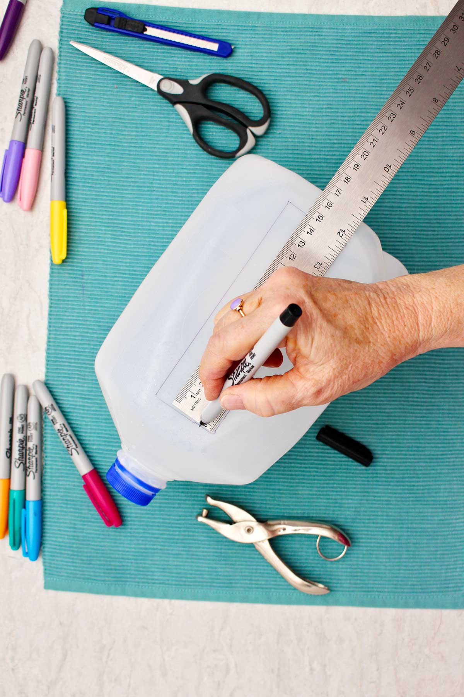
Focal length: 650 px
[request] Guess how far the plastic milk jug is from the lens. I need it in cm.
[reply] about 46.7 centimeters
[request] What's the depth of the gray marker barrel seen at (255, 357) in this frame? I need it in cm.
[reply] about 37.2 centimeters
[request] What's the z-distance of the scissors seen at (197, 101) from the camera? I need it in cm.
[reply] about 54.3 centimeters
[request] How far into the scene is the metal hole punch, counting from the camera? I need it in cm.
[reply] about 54.7 centimeters
[request] I need to know which of the point at (330, 218) and the point at (192, 87) is farther from the camera.
[reply] the point at (192, 87)
[request] Give me the range from the camera to the yellow marker cap seen at (58, 230). I need it in cm.
[reply] about 55.1 centimeters
[request] Tell me the distance from the viewpoint to the point at (33, 143). I need it in cm.
[reply] about 55.7 centimeters
